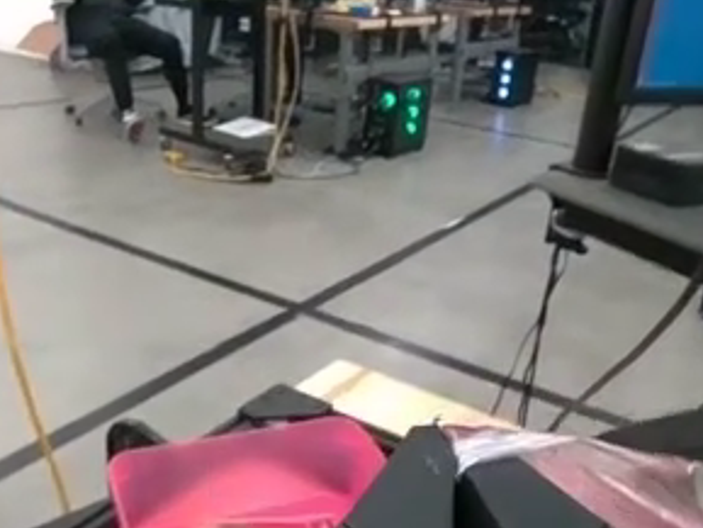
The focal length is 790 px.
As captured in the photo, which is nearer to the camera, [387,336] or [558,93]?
[387,336]

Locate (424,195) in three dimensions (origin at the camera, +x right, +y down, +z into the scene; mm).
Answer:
(387, -353, 4187)

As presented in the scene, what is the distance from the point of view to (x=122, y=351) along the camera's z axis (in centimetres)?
244.5

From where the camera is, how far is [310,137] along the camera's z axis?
16.165 ft

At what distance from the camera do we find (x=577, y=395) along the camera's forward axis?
2.415 meters

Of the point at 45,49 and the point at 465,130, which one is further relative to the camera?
the point at 45,49

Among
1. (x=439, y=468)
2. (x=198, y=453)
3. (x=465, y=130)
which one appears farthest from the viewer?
(x=465, y=130)

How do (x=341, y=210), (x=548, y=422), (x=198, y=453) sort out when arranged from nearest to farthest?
(x=198, y=453)
(x=548, y=422)
(x=341, y=210)

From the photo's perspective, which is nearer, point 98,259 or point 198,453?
point 198,453

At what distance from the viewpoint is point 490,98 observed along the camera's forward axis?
615.8 centimetres

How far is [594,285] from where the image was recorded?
10.589 ft

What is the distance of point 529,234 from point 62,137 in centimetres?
274.5

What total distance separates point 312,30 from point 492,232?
1.774 meters

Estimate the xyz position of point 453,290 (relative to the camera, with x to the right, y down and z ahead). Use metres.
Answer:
(0.402, 0.109, 3.092)

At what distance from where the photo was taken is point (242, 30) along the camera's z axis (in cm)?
479.3

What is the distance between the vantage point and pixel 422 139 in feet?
16.673

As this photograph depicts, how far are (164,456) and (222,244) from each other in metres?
2.839

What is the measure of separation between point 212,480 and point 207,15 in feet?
13.706

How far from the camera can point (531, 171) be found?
483.8cm

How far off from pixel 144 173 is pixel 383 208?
1.260 meters

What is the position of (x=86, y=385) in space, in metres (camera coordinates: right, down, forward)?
(-0.757, 0.350, 2.248)

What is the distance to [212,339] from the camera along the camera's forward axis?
2.574 m

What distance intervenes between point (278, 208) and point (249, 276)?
0.836 meters
